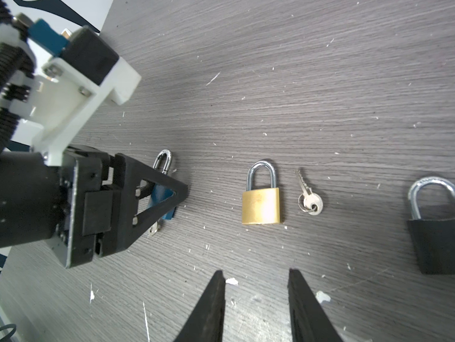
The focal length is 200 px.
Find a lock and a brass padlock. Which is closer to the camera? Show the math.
Lock: pixel (452, 248), depth ≈ 10.7 cm
Brass padlock: pixel (261, 201), depth ≈ 16.8 cm
Compare the depths: 10.7 < 16.8
Closer: lock
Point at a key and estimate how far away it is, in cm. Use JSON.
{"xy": [313, 203], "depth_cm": 15.4}
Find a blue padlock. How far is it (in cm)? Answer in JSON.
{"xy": [157, 193], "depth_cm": 22.0}
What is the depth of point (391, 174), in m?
0.139
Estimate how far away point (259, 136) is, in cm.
19.8
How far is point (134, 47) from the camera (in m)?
0.389
